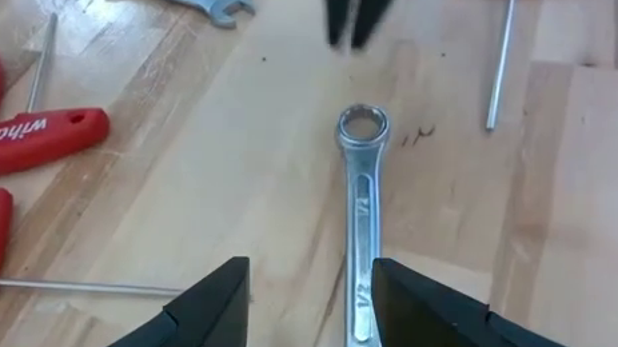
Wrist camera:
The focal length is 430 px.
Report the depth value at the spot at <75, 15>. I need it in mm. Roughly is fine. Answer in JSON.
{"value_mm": 258}
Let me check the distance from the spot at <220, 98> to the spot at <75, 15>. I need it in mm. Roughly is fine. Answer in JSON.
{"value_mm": 132}
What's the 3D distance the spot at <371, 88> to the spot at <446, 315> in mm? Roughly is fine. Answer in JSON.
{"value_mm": 137}
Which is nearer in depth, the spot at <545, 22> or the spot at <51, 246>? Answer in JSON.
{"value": "spot at <51, 246>"}
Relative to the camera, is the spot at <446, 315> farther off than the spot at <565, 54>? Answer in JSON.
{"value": false}
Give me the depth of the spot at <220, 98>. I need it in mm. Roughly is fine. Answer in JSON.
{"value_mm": 202}
